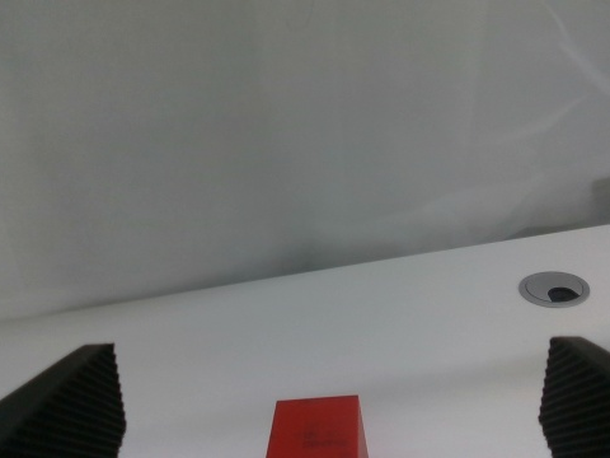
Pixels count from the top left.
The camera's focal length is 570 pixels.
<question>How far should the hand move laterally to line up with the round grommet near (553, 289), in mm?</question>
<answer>right: 204 mm</answer>
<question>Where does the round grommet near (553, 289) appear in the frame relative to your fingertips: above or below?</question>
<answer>above</answer>
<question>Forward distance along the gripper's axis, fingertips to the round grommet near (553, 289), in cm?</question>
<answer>about 35.8 cm</answer>
